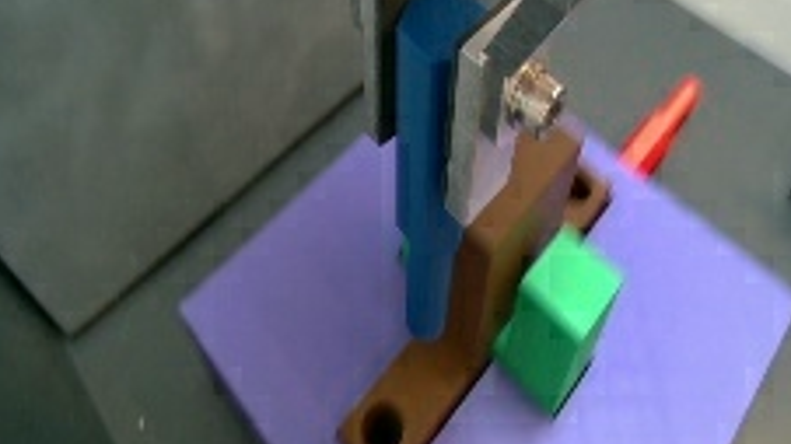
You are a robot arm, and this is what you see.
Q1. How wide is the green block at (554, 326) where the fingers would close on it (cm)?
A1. 3.3

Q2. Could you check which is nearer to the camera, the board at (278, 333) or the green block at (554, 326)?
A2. green block

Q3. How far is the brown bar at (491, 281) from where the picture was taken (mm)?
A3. 216

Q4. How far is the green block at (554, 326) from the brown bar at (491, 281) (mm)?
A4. 30

